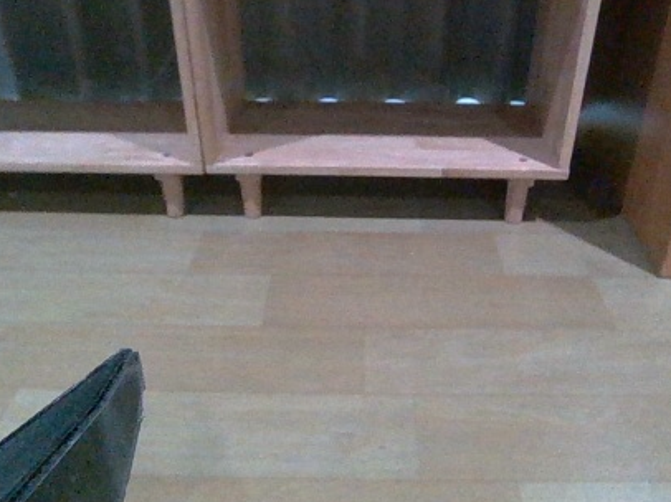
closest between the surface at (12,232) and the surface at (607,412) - the surface at (607,412)
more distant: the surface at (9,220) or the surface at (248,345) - the surface at (9,220)
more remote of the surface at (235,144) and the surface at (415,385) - the surface at (235,144)
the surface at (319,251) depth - 41.3 inches
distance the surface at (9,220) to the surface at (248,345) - 20.6 inches
